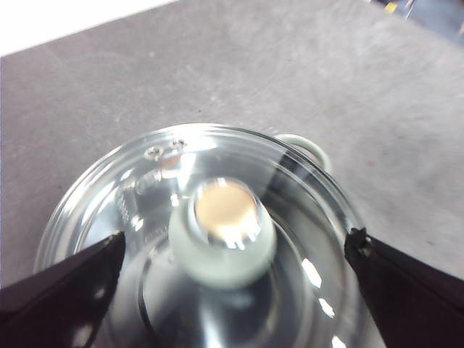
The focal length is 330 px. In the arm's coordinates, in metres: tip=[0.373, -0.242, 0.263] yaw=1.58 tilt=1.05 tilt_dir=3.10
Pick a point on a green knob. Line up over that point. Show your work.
Green knob: at (221, 232)
Where the gripper would land: (217, 343)
Error right in the image: about -0.005 m
Error up in the image: about 0.036 m
Image right, in the arm's axes = (cos(yaw), sin(yaw)) = (cos(1.58), sin(1.58)) = (-0.009, 1.000)
Image up, in the arm's axes = (-sin(yaw), cos(yaw)) = (-1.000, -0.009)
Move = error right * image right + error up * image up = -0.005 * (-0.009, 1.000) + 0.036 * (-1.000, -0.009) = (-0.036, -0.005) m
Goal = tip + move = (0.373, -0.242) + (-0.036, -0.005) = (0.337, -0.247) m
Distance to move = sqrt((-0.036)^2 + (-0.005)^2) = 0.036 m
Lined up before moving (within 0.02 m)? 0.036 >= 0.02, so no
